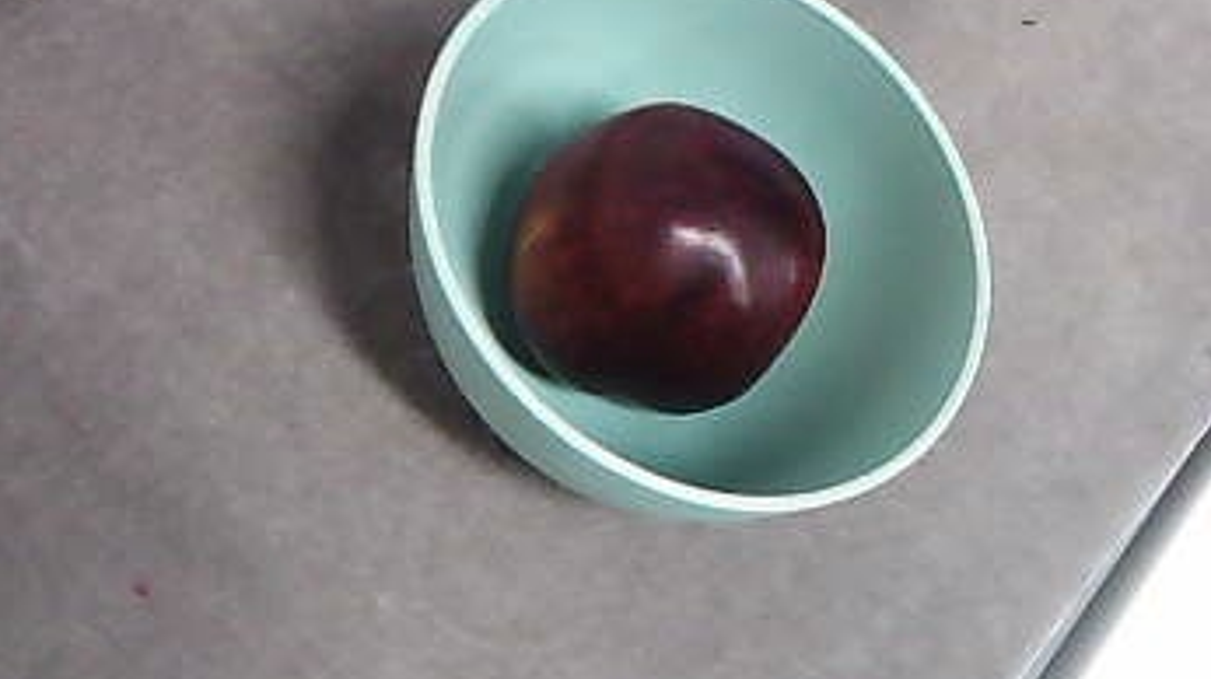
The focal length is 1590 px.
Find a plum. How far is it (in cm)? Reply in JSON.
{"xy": [666, 257], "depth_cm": 29.5}
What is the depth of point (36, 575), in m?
0.287
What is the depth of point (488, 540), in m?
0.324
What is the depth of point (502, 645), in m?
0.319
